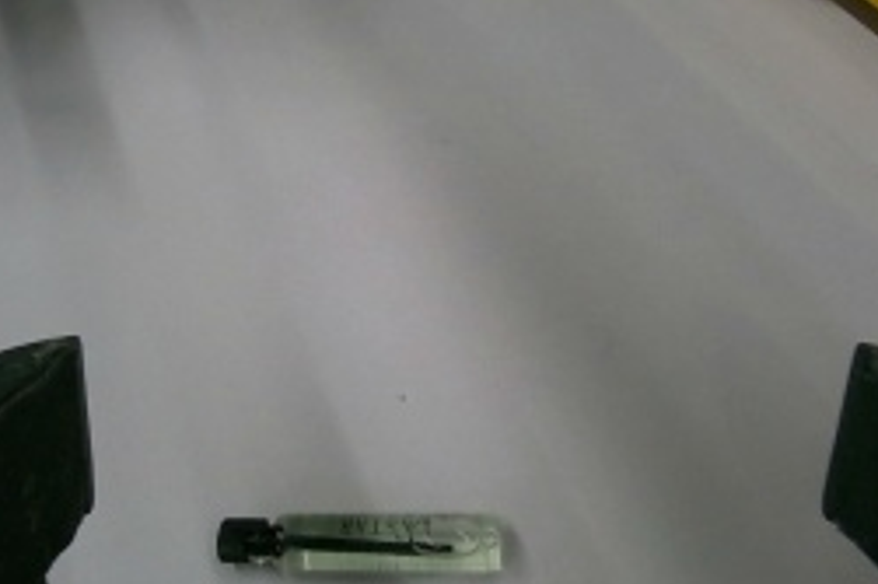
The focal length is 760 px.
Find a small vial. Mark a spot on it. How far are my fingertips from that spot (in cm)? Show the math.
Where the fingertips would meet: pixel (440, 348), depth ~ 11.2 cm
Small vial: pixel (372, 543), depth ~ 14.0 cm
Forward = object depth - fingertip depth = 14.0 - 11.2 = 2.8 cm
Right of the fingertips ~ -1.0 cm
Down from the fingertips ~ 3.8 cm
Total distance = sqrt(forward**2 + right**2 + down**2) = sqrt(2.8**2 + (-1.0)**2 + 3.8**2) = 4.8 cm
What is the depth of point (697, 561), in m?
0.139
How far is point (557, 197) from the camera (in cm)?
18.7
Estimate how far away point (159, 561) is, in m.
0.147
